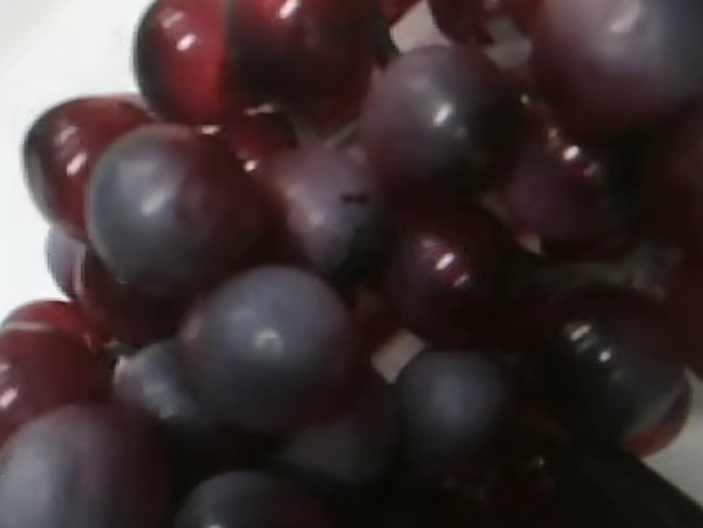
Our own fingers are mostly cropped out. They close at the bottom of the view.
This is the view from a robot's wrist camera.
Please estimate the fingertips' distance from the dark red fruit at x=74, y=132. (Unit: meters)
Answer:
0.060 m
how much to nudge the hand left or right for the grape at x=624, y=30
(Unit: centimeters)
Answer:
3.0 cm to the right
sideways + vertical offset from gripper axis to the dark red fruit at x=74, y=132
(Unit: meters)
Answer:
0.029 m to the left; 0.052 m up
